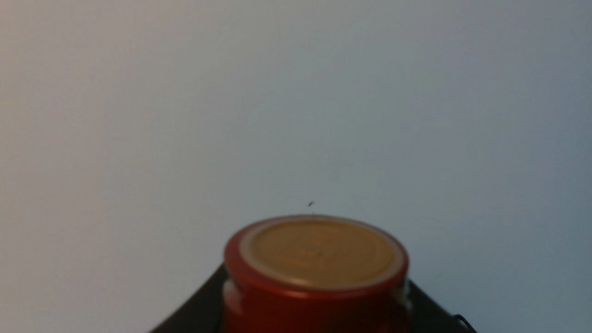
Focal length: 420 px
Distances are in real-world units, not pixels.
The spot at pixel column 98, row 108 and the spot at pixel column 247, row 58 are 9 centimetres apart.
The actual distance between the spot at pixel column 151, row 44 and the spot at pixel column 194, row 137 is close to 5 centimetres.
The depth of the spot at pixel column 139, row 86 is 22 centimetres.
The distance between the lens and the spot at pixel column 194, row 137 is 24 centimetres.
